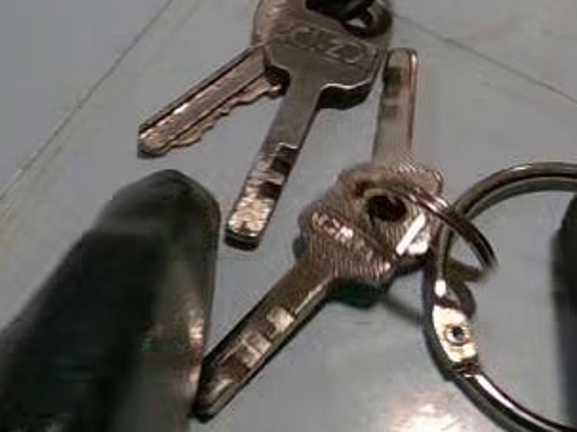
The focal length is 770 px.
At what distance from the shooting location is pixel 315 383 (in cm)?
10.0

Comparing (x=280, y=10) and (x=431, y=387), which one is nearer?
(x=431, y=387)

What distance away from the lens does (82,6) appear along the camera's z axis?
0.442 ft

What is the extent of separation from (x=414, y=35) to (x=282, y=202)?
4.1cm

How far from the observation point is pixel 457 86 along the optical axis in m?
0.13

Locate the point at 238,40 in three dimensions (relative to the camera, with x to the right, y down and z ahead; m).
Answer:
(-0.009, -0.030, 0.132)

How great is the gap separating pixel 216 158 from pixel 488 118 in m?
0.04

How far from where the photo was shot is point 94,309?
7.1 cm

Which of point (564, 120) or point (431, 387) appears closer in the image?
point (431, 387)

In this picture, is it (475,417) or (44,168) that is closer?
(475,417)

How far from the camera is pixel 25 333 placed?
69mm

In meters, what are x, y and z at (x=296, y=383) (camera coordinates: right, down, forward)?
(0.001, 0.021, 0.100)

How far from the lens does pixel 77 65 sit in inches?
5.01

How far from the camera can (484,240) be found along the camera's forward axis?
0.343 feet

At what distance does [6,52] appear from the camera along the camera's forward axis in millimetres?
129

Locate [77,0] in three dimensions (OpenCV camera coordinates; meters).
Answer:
(-0.038, -0.038, 0.135)

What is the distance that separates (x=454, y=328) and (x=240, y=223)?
3.3 cm

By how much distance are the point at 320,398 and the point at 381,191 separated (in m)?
0.03

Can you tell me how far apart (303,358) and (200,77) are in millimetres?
52

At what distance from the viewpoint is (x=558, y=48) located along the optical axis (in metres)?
0.13
